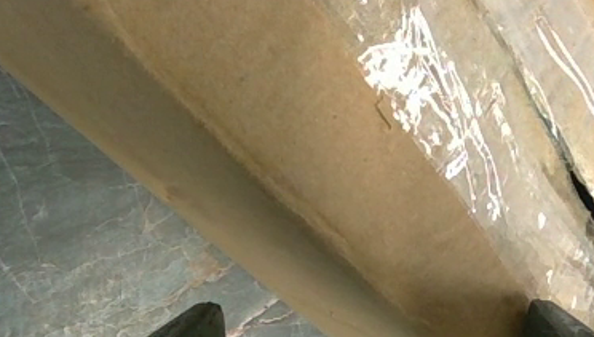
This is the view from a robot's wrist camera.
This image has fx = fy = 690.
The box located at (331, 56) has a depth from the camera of 11 cm.
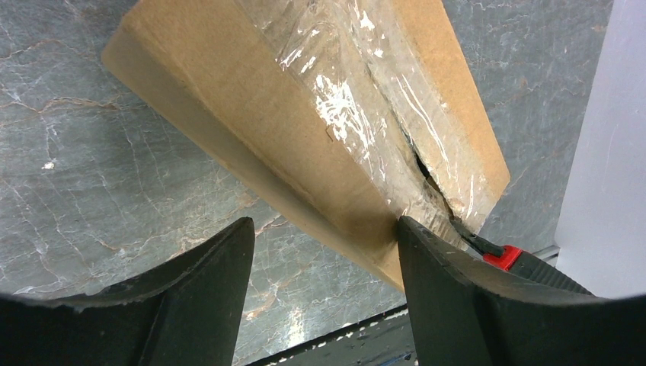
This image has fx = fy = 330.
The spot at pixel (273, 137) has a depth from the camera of 10 cm.
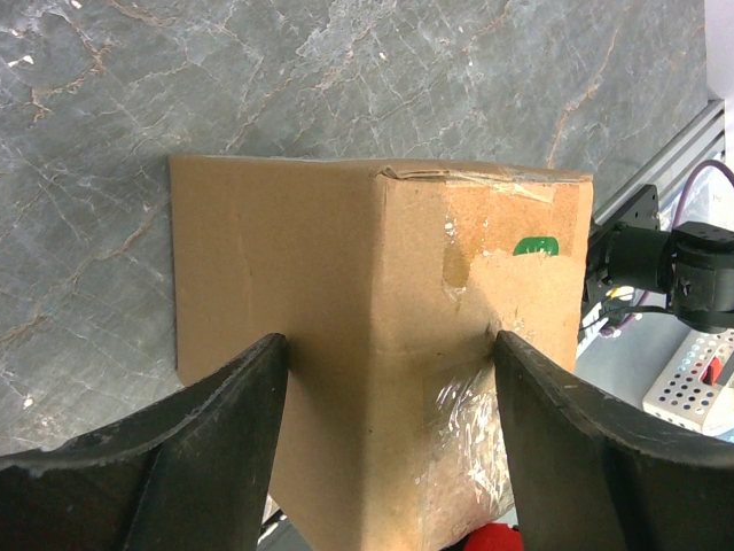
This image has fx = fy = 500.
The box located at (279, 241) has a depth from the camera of 15 cm.
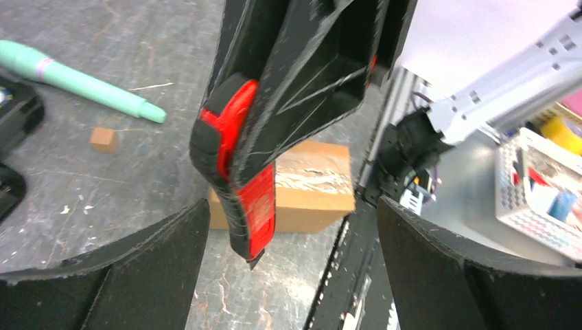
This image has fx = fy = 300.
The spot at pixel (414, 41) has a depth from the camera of 69 cm.
